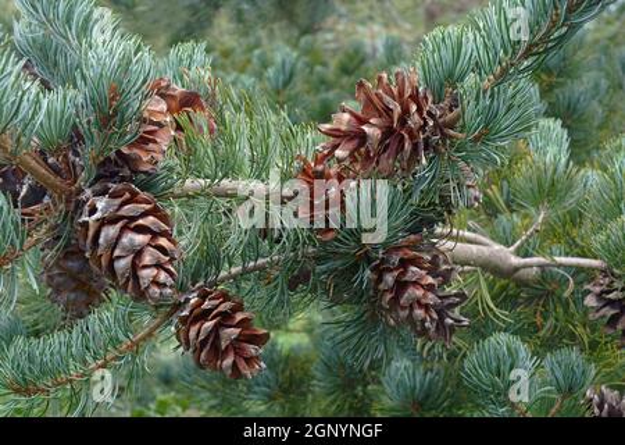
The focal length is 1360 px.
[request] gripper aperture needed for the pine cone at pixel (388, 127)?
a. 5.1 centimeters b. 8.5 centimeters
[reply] a
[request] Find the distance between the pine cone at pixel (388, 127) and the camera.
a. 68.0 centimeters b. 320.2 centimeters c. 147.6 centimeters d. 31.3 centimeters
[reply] a
